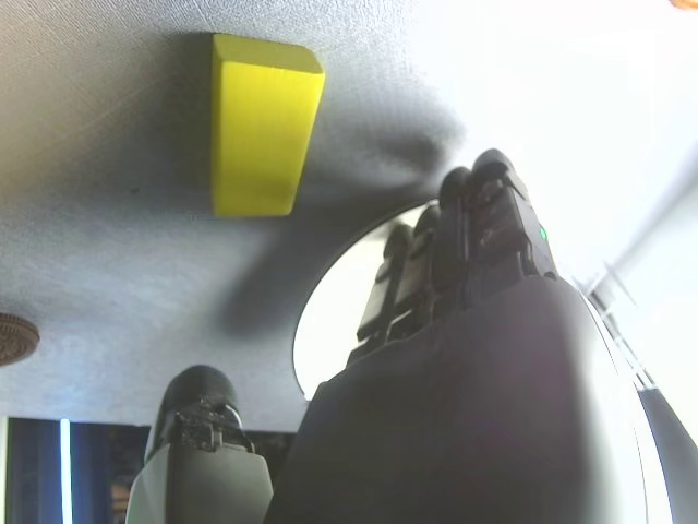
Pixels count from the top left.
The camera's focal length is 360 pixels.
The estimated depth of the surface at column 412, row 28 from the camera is 123 millimetres.
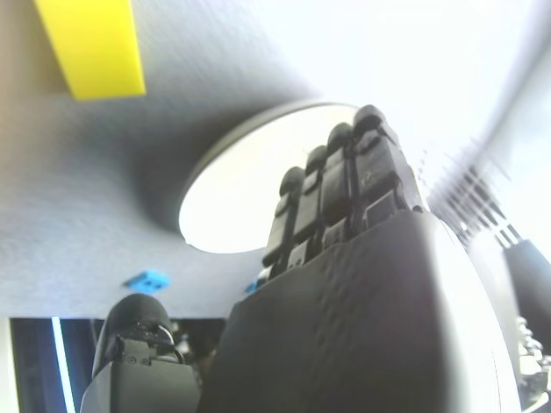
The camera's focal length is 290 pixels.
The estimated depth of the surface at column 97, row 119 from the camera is 159 millimetres.
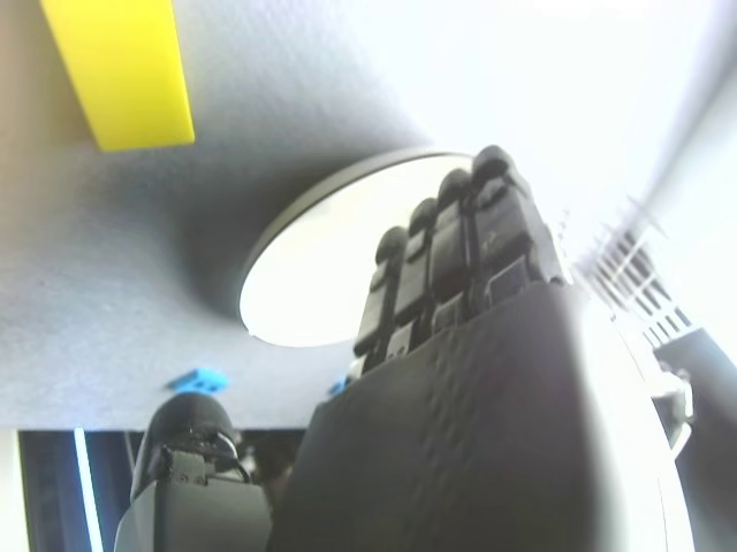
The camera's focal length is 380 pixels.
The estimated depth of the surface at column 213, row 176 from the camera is 168 millimetres.
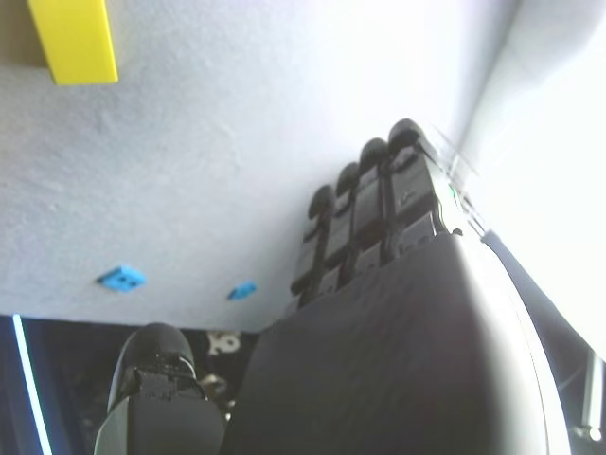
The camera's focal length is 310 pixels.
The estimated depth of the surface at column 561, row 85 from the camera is 354 millimetres.
